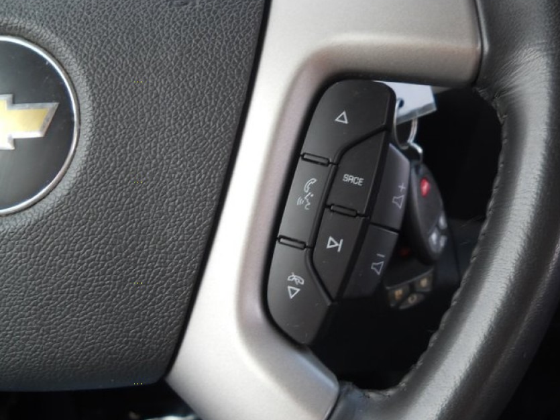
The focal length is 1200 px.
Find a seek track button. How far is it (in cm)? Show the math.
Location: (336, 249)
Edge pixels: (329, 294), (342, 215)
Span in the image = sqrt((342 - 329)^2 + (294 - 215)^2) = 80 px
Real span: about 2.8 cm
Depth = focal length * real span / span in the image = 1200 * 2.8 / 80 = 42.0 cm
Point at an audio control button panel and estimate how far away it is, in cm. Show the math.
Location: (339, 208)
Edge pixels: (302, 342), (373, 82)
Span in the image = sqrt((373 - 302)^2 + (342 - 82)^2) = 270 px
Real span: about 9.2 cm
Depth = focal length * real span / span in the image = 1200 * 9.2 / 270 = 40.9 cm
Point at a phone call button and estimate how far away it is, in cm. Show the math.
Location: (304, 202)
Edge pixels: (294, 239), (314, 164)
Span in the image = sqrt((314 - 294)^2 + (239 - 164)^2) = 78 px
Real span: about 2.7 cm
Depth = focal length * real span / span in the image = 1200 * 2.7 / 78 = 41.5 cm
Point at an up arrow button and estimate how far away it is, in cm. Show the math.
Location: (347, 117)
Edge pixels: (302, 153), (388, 86)
Span in the image = sqrt((388 - 302)^2 + (153 - 86)^2) = 109 px
Real span: about 3.7 cm
Depth = focal length * real span / span in the image = 1200 * 3.7 / 109 = 40.7 cm
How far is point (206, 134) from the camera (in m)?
0.402
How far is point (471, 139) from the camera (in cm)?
56.3
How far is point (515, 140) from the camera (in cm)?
37.9
